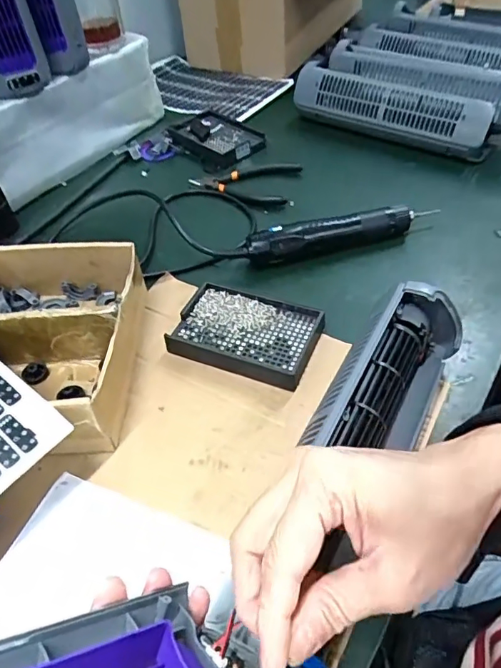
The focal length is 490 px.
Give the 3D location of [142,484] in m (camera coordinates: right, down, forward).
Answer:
(-0.087, 0.121, 0.391)

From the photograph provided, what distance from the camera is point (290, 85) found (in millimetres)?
902

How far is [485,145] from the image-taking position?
69.9 centimetres

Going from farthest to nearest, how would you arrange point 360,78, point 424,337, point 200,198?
point 360,78, point 200,198, point 424,337

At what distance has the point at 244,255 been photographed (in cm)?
54.7

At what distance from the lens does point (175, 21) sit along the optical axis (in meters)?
0.975

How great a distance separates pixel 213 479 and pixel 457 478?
218 mm

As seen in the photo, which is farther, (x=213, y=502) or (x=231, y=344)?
(x=231, y=344)

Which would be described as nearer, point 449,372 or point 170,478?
point 170,478

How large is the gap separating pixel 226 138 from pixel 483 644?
2.276ft

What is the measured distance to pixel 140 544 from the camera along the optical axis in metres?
0.359

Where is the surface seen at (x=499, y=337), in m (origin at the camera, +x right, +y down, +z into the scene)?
(0.241, 0.004, 0.472)

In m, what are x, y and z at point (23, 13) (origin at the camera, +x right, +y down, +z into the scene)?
(-0.276, -0.389, 0.596)

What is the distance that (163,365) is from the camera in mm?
477

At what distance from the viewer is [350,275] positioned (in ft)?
1.809

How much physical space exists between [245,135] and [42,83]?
0.286m

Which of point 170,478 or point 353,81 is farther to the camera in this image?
point 353,81

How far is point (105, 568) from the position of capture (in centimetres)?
34.9

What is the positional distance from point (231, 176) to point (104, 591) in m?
0.579

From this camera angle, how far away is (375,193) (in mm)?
646

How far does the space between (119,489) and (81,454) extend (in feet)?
0.158

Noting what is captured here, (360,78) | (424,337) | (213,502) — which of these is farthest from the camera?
(360,78)

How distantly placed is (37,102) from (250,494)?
0.580m
